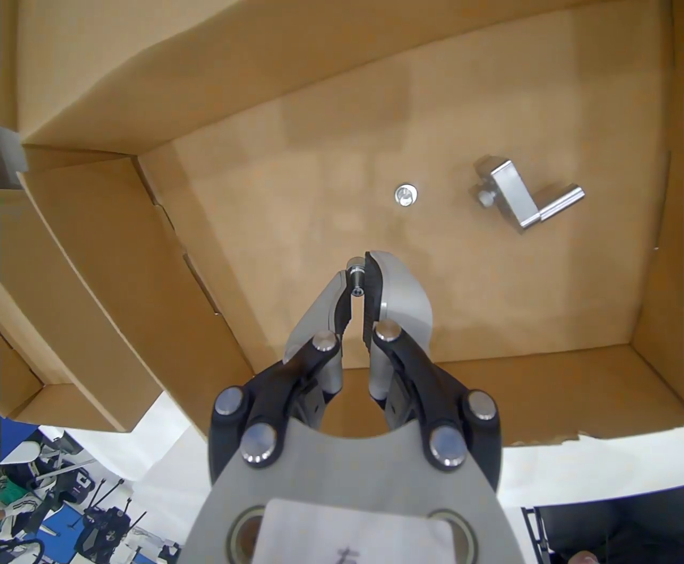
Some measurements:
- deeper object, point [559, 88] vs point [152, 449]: point [152, 449]
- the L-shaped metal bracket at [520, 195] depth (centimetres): 12
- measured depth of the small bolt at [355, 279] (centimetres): 12
